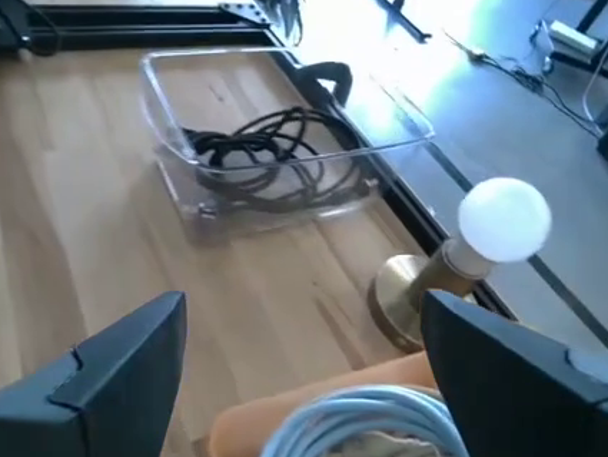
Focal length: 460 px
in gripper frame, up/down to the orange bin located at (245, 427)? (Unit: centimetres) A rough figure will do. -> 13 cm down.
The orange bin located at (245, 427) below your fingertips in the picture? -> Yes.
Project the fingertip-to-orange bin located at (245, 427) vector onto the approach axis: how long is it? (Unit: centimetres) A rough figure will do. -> About 10 cm.
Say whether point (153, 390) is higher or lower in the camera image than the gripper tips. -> Lower.
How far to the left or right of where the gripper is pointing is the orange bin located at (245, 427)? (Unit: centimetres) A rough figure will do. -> 2 cm left.
